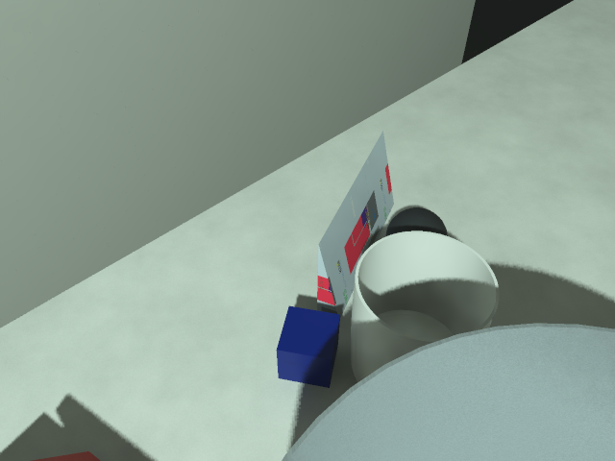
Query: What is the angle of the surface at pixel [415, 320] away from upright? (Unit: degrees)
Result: 90 degrees
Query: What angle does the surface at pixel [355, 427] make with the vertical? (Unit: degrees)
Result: 1 degree
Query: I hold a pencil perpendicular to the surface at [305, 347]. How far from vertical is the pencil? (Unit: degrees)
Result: 0 degrees
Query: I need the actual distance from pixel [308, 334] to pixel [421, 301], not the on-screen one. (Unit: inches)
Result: 3.2 inches
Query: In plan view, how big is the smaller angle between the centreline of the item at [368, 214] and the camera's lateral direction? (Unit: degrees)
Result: 67 degrees
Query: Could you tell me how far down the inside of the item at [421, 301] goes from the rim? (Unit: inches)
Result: 2.8 inches
